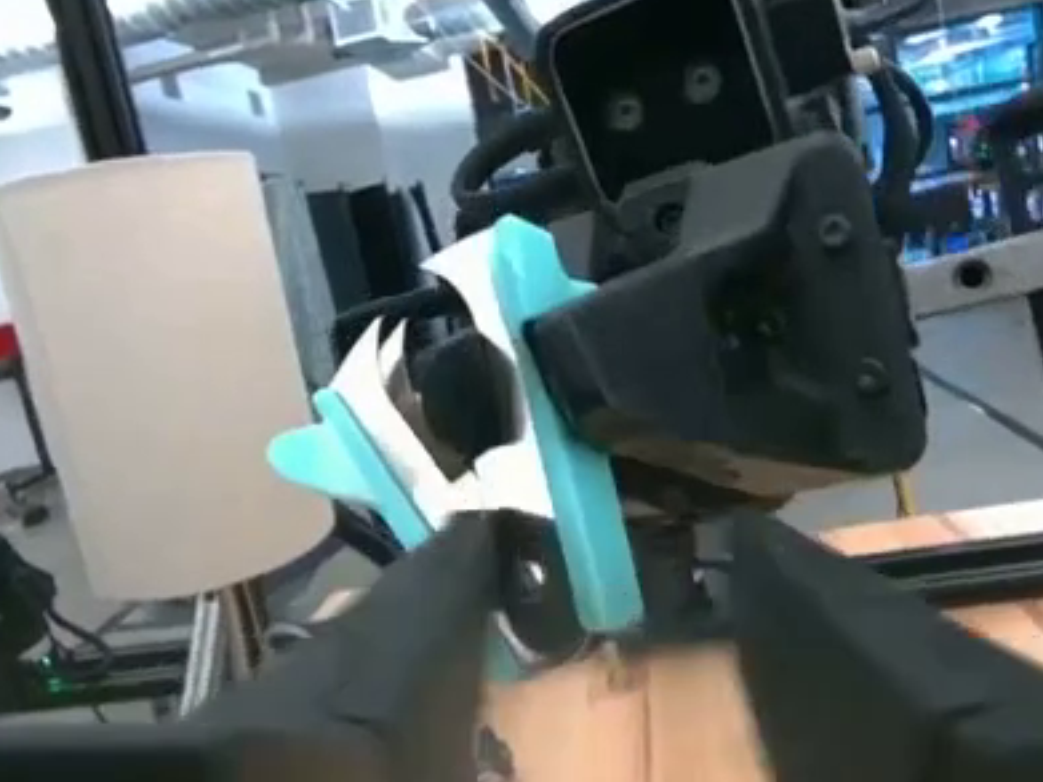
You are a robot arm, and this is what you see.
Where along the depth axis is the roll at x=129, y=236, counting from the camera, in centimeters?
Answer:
46.4cm
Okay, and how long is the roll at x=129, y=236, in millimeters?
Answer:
243mm
